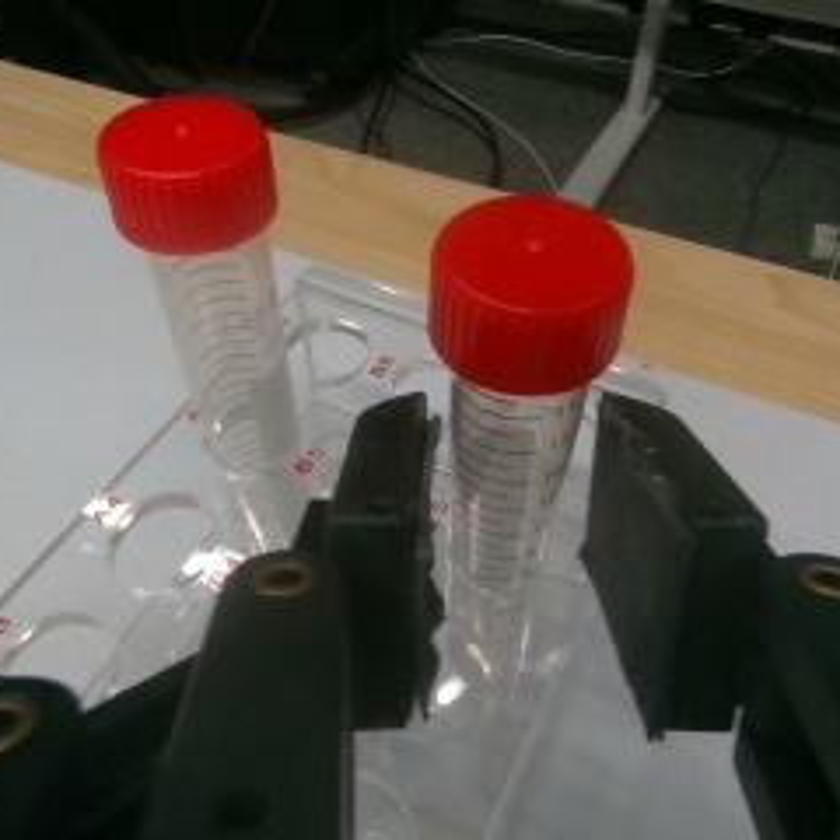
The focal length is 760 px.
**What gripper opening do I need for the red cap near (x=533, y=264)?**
17 millimeters.

